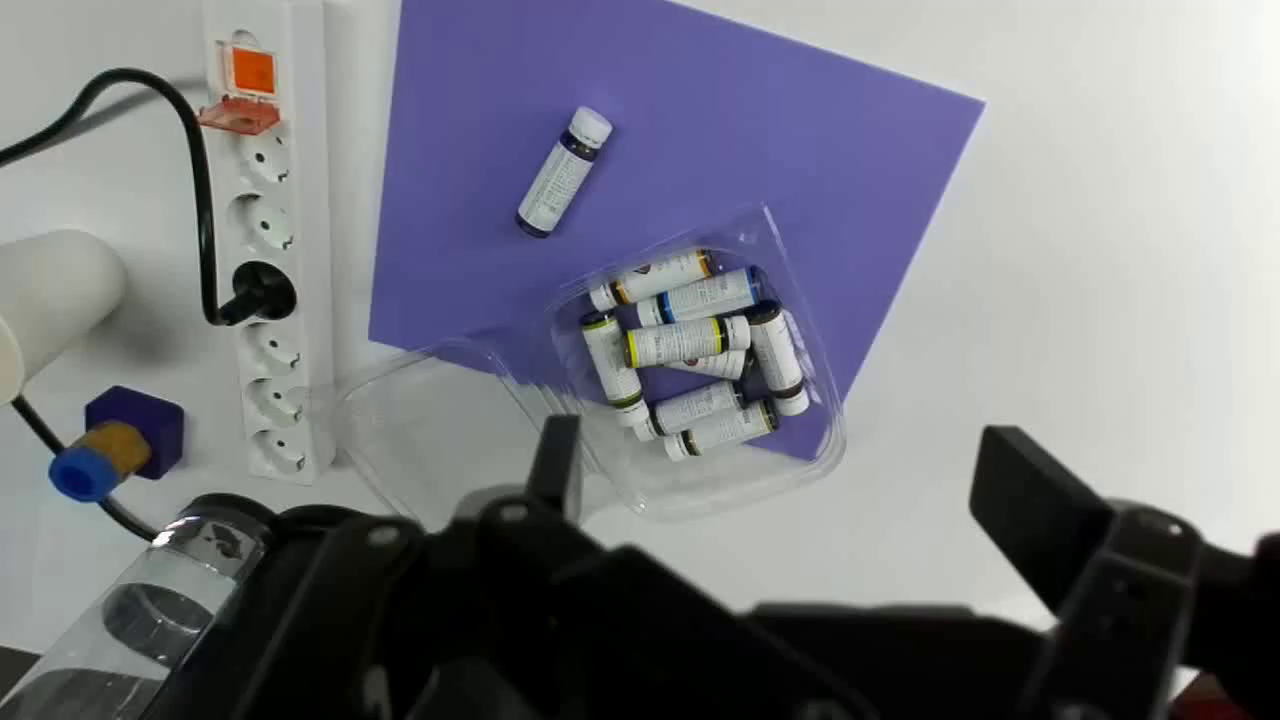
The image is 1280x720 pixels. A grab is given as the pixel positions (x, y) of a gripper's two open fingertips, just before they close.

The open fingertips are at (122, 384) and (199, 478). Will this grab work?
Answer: No

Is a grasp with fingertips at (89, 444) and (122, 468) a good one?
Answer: No

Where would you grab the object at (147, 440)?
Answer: [[68, 427], [142, 485]]

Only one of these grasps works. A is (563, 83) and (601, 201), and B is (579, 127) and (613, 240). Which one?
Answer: A

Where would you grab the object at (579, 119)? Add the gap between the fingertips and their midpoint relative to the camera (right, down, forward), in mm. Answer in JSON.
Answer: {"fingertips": [[530, 153], [594, 194]], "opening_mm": 45, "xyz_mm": [-49, -114, 442]}

